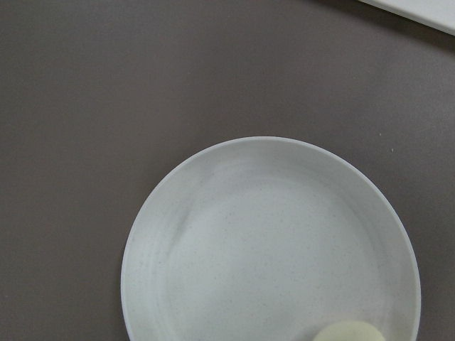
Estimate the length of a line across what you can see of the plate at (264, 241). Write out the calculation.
Real size ~ 20.3 cm
Edges: (128, 239), (408, 239)
Apparent size = 408 - 128 = 280 px
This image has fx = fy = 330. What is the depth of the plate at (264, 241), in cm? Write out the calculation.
Depth = focal length * real size / apparent size = 330 * 20.3 / 280 = 23.9 cm
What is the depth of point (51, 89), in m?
0.317
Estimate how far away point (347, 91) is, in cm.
26.8
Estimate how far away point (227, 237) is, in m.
0.254
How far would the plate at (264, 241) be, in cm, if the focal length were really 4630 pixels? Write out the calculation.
Depth = focal length * real size / apparent size = 4630 * 20.3 / 280 = 335.7 cm
